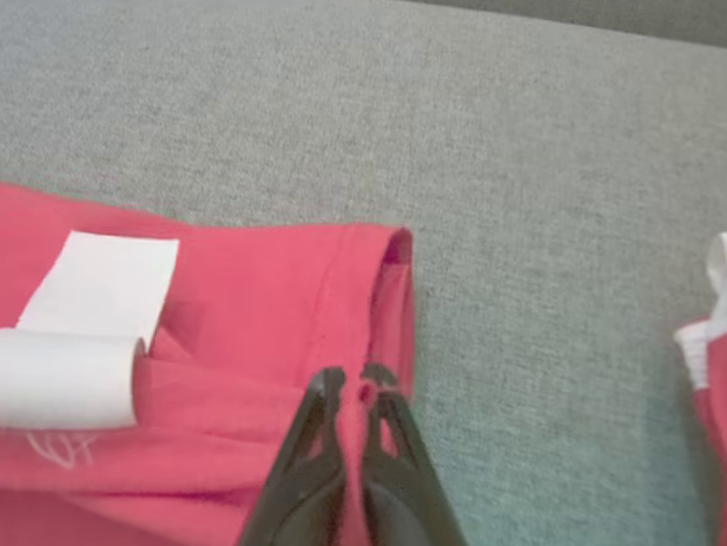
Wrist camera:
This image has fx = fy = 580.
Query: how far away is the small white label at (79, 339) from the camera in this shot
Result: 0.101m.
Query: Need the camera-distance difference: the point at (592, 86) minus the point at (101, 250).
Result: 0.098m.
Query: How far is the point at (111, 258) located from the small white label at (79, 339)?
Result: 0.033m.
